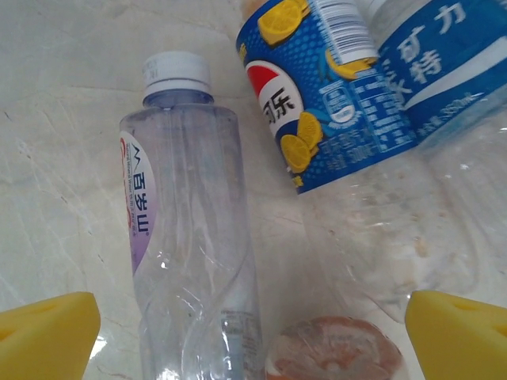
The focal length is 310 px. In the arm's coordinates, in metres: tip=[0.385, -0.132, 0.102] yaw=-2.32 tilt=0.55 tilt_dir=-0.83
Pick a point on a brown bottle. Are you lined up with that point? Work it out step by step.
Brown bottle: pixel (336, 351)
Spot straight below the gripper: (243, 268)
Gap right in the image: about 0.037 m
Gap up in the image: about -0.030 m
Image right, in the arm's axes = (cos(yaw), sin(yaw)) = (cos(-2.32), sin(-2.32)) = (-0.681, -0.732)
Image up, in the arm's axes = (-sin(yaw), cos(yaw)) = (0.732, -0.681)
Move = gap right * image right + gap up * image up = 0.037 * (-0.681, -0.732) + (-0.030) * (0.732, -0.681) = (-0.047, -0.007) m
New position = tip + move = (0.385, -0.132) + (-0.047, -0.007) = (0.338, -0.139) m
Distance to move = sqrt((-0.047)^2 + (-0.007)^2) = 0.048 m
Lined up (within 0.02 m)? 0.048 >= 0.02, so no
